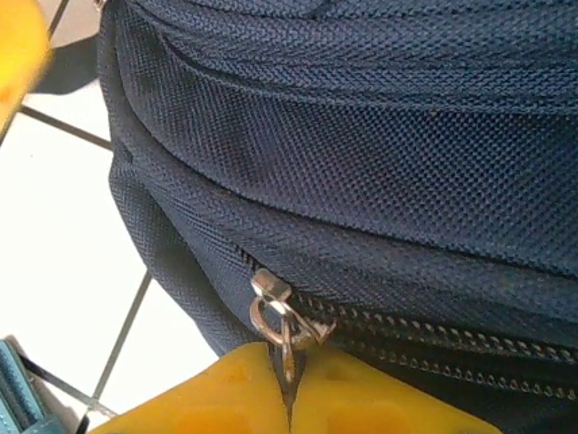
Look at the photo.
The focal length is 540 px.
Prompt: Depth to the point at 436,352, please. [cm]
Response: 9.2 centimetres.

Prompt: Is the point at 70,31 further back in the scene than the point at 237,387? (Y/N)
Response: Y.

Prompt: What distance separates the point at 15,103 from the camera, in cm?
Response: 11.8 centimetres.

Prompt: What's the 3D distance the point at 15,103 to the point at 278,376, in cm?
Response: 8.6 centimetres.

Prompt: Let me know the depth of the point at 339,96. [cm]
Response: 8.0 centimetres.

